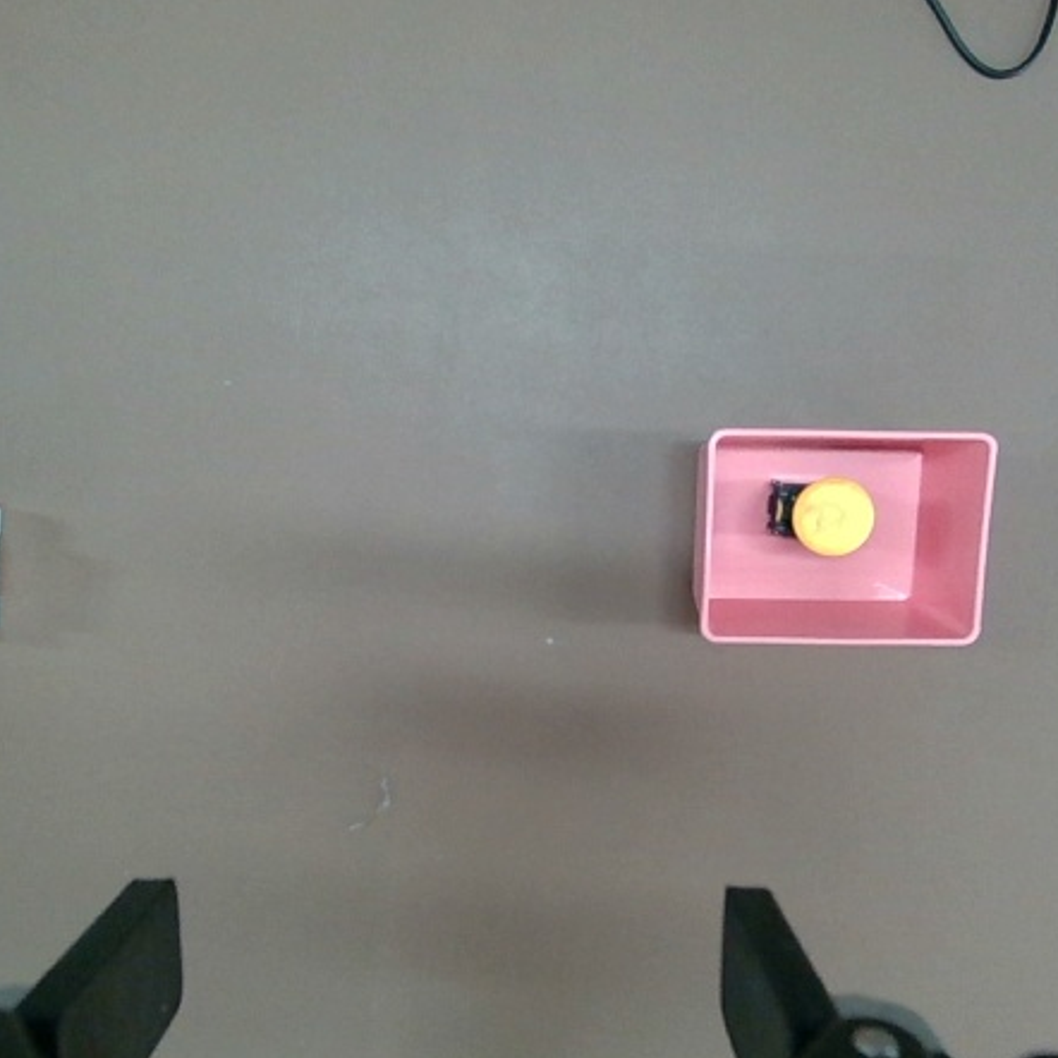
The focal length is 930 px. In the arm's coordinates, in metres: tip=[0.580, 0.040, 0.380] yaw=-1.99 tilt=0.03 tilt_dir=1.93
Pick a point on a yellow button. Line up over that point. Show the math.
Yellow button: at (836, 511)
Where the gripper would land: (510, 584)
Gap right in the picture ~ 0.163 m
Gap up in the picture ~ 0.047 m
Picture right, in the arm's axes = (cos(yaw), sin(yaw)) = (cos(-1.99), sin(-1.99)) = (-0.407, -0.913)
Picture up, in the arm's axes = (-sin(yaw), cos(yaw)) = (0.913, -0.407)
Move = gap right * picture right + gap up * picture up = 0.163 * (-0.407, -0.913) + 0.047 * (0.913, -0.407) = (-0.023, -0.168) m
New position = tip + move = (0.580, 0.040) + (-0.023, -0.168) = (0.557, -0.128) m
Distance to move = sqrt((-0.023)**2 + (-0.168)**2) = 0.170 m
Lined up before moving (within 0.02 m)? 0.170 >= 0.02, so no
